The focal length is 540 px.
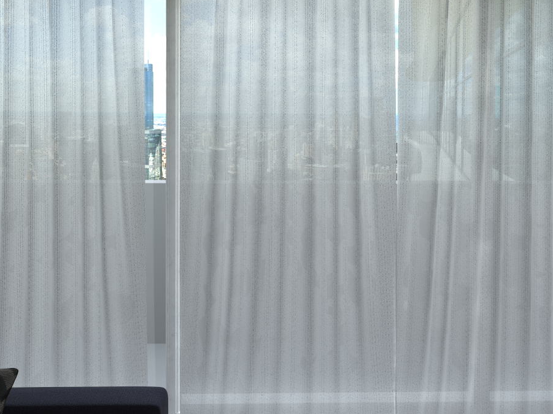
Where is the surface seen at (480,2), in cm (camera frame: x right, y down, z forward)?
(104, -104, 267)

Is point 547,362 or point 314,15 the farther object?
point 547,362

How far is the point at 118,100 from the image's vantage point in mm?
2714

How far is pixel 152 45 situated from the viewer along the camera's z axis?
9.23 feet

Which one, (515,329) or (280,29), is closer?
(280,29)

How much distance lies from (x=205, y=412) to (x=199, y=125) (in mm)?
1476

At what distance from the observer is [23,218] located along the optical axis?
2818 millimetres

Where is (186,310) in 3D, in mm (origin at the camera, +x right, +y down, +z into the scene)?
(-461, 528, 2847)

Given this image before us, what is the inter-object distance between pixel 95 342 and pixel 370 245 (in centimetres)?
152

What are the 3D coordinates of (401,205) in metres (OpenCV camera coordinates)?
(0.64, -0.01, 2.81)

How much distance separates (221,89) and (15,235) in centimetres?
130

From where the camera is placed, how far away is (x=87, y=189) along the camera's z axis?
2782 millimetres

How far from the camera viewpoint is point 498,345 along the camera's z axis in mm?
2926

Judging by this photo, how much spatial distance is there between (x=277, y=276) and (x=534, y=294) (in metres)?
1.37

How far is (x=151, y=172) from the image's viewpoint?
9.51 ft

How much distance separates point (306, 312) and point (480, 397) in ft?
3.38

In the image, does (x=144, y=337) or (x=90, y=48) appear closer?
(x=90, y=48)

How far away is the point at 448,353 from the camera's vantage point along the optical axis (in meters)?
2.96

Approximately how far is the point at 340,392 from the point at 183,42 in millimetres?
1971

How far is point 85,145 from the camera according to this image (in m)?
2.75

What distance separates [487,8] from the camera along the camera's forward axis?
2.67m
